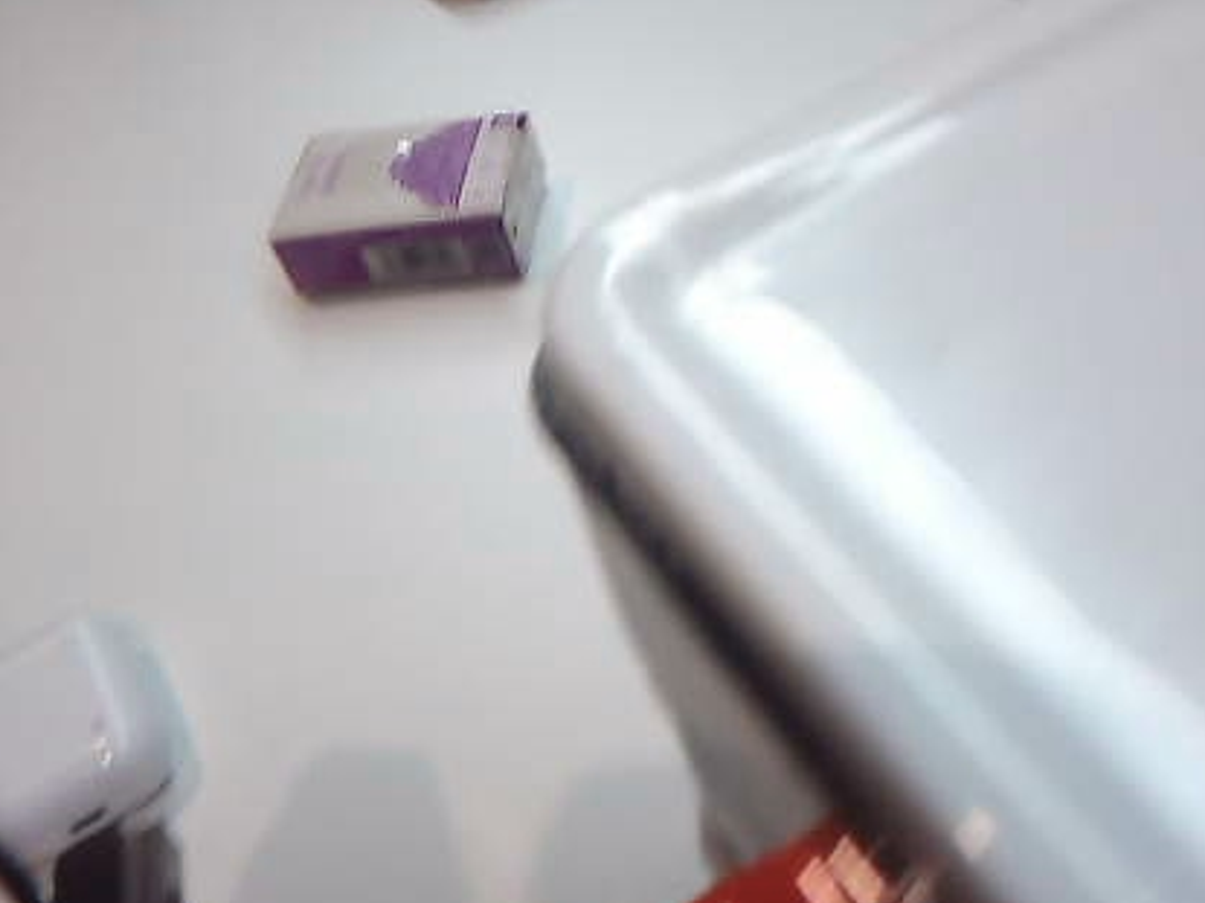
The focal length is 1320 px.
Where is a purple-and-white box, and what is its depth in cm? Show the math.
Position in the image: (431, 204)
Edge pixels: (277, 216), (540, 192)
Span in pixels = sqrt((540 - 277)**2 + (216 - 192)**2) = 264 px
Physical span ~ 8.1 cm
Distance = focal length * physical span / span in pixels = 1320 * 8.1 / 264 = 40.5 cm
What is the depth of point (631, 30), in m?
0.505
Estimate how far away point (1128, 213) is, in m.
0.130
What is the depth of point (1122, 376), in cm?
11.6
